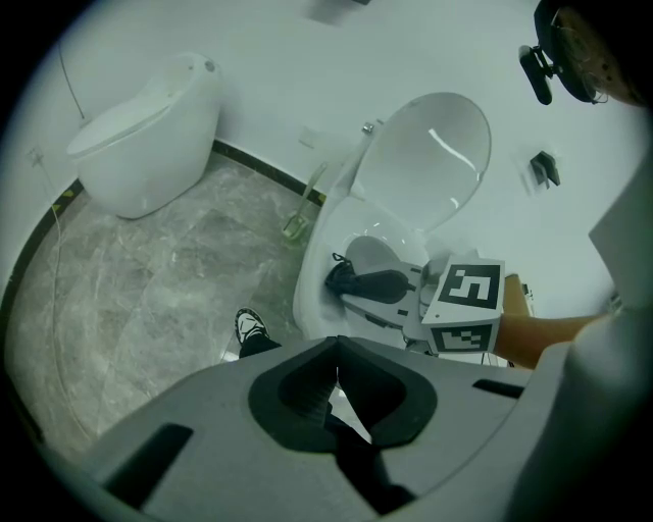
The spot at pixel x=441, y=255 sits 983 millimetres from the camera.
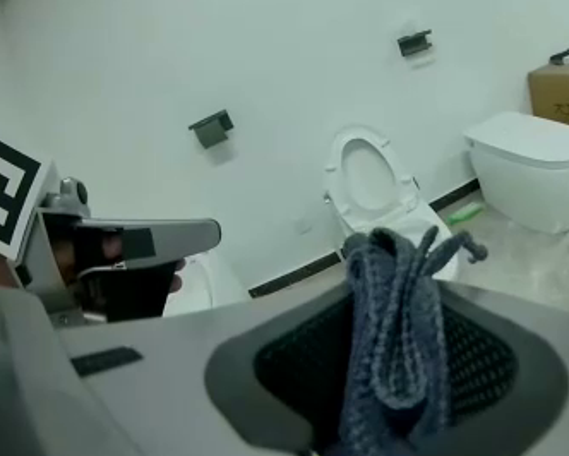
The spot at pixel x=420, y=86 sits 1119 millimetres from the camera.
